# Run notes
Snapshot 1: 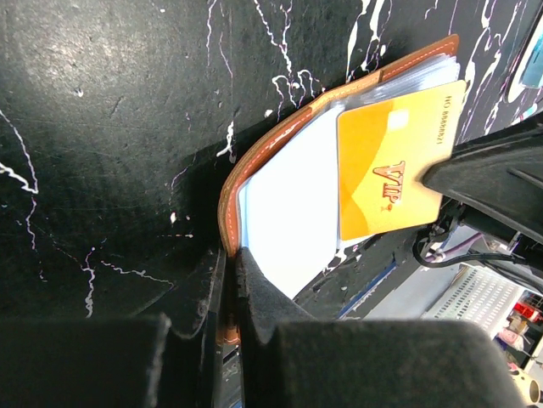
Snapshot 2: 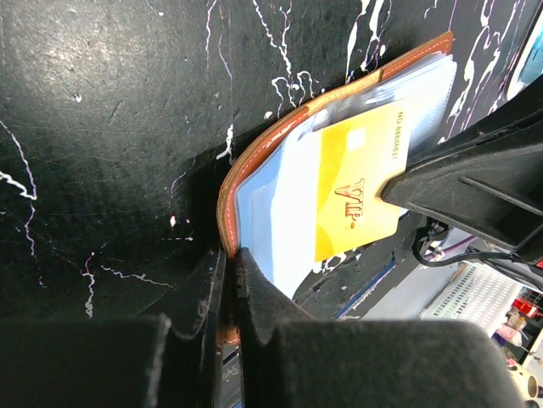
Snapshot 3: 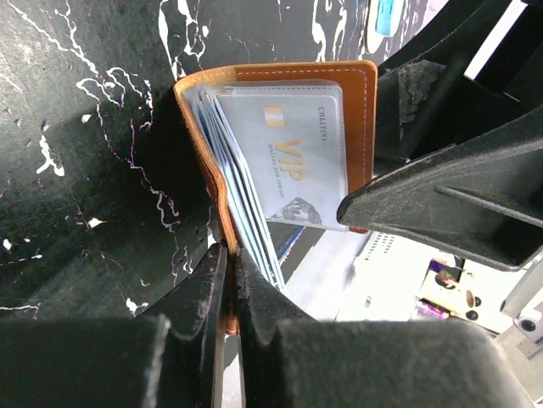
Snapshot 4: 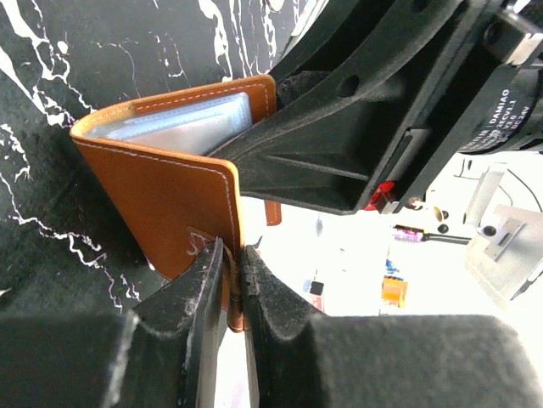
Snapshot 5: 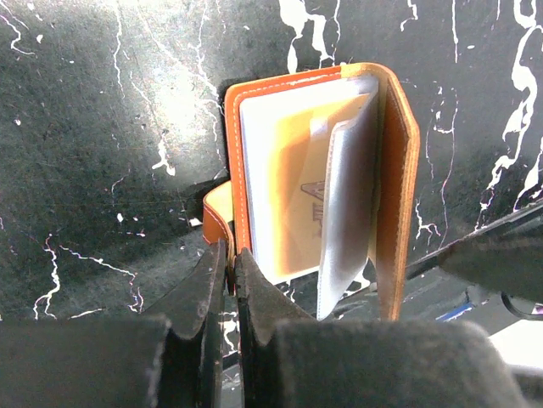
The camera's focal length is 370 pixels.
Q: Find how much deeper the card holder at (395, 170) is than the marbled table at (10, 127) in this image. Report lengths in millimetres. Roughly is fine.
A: 43 millimetres.
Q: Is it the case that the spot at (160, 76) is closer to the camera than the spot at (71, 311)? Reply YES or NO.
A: YES.
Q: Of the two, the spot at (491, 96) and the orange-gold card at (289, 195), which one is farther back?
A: The spot at (491, 96).
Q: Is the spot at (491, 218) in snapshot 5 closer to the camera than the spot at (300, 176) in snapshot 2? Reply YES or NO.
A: NO.
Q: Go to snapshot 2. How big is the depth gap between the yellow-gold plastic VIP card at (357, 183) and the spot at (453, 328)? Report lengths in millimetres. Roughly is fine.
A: 143 millimetres.
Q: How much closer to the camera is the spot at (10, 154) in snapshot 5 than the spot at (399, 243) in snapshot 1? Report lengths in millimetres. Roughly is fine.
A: 238 millimetres.
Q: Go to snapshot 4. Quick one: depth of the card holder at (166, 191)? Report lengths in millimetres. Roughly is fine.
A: 137 millimetres.
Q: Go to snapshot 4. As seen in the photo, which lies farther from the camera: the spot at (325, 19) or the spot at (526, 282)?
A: The spot at (526, 282).
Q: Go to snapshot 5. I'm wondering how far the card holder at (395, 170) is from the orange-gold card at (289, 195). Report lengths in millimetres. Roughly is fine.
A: 47 millimetres.
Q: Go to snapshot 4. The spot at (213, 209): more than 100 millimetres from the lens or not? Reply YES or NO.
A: YES.
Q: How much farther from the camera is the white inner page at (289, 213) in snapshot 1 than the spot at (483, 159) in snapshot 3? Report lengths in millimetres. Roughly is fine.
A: 23 millimetres.
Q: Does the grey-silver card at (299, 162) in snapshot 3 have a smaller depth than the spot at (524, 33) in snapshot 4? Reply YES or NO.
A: NO.
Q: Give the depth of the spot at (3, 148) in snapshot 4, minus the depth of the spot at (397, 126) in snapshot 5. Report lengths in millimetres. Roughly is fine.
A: -37 millimetres.
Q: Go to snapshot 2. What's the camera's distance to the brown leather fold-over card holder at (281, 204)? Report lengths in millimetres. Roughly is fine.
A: 146 millimetres.
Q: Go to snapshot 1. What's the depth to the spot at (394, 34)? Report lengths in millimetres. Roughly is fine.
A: 171 millimetres.
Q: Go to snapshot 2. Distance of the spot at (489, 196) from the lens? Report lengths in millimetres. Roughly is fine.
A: 197 millimetres.
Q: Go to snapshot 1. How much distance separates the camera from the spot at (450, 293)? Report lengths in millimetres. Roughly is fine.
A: 782 millimetres.
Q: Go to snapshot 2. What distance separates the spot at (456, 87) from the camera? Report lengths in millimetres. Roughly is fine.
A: 264 millimetres.
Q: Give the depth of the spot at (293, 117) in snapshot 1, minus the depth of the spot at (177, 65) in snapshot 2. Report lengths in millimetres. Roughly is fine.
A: 44 millimetres.
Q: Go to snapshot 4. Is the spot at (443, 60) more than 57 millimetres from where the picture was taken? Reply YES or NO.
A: YES.
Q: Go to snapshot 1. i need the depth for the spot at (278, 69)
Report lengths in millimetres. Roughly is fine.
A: 127 millimetres.
